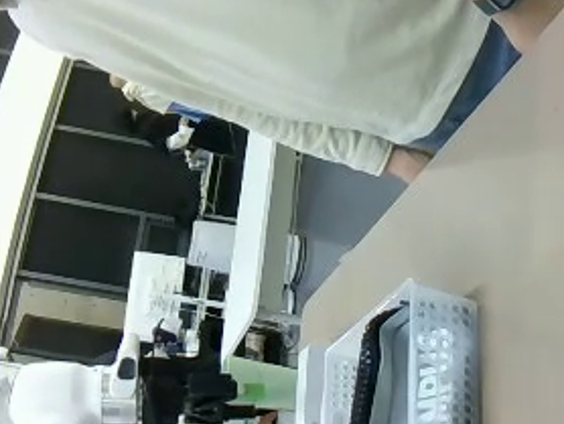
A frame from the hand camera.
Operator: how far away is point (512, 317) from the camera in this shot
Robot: around 61.5 cm
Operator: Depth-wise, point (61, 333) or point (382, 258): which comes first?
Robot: point (382, 258)
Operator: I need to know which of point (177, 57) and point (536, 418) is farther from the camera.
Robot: point (177, 57)
